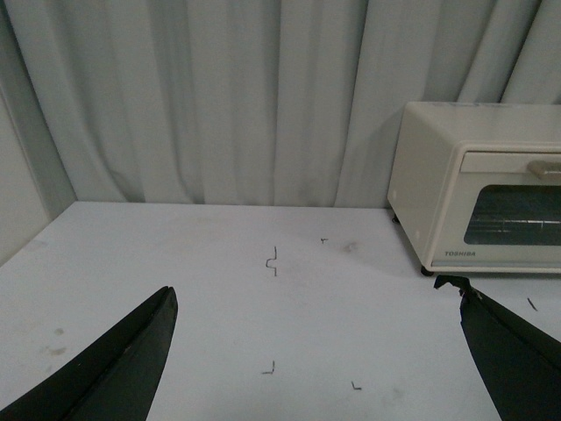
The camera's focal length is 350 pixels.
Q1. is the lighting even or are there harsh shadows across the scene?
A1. the lighting is soft and fairly even, with no harsh shadows.

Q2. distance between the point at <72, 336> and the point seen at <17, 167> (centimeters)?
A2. I'd say 29.3 centimetres.

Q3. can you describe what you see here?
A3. a white toshiba toaster oven sits at the right on a mostly empty white tabletop with a few small dark marks on it. pale grey curtains hang behind the table. two black gripper fingers poke in from the bottom left and right.

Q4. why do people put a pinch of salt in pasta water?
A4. it seasons the pasta while it cooks so it tastes better.

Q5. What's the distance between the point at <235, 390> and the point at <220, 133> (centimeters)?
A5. About 37.9 centimetres, straight-line.

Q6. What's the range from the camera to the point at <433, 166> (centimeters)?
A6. Around 44.2 centimetres.

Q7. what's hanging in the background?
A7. a pale grey curtain

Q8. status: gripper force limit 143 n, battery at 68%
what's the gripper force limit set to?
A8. 143 n

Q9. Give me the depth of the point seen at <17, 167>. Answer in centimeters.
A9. Around 52.9 centimetres.

